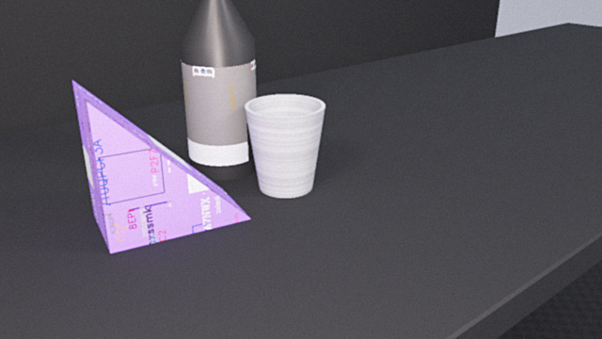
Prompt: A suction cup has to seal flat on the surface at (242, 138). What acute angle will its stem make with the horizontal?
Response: 0 deg

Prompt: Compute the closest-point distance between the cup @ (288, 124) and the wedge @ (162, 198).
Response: 1.1 in

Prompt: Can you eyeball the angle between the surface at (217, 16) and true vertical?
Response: 30 deg

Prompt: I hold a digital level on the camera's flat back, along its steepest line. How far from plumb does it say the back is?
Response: 23 deg

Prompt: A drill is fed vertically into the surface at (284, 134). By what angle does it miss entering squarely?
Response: 82 deg

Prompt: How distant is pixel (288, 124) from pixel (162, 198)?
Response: 4.5 in

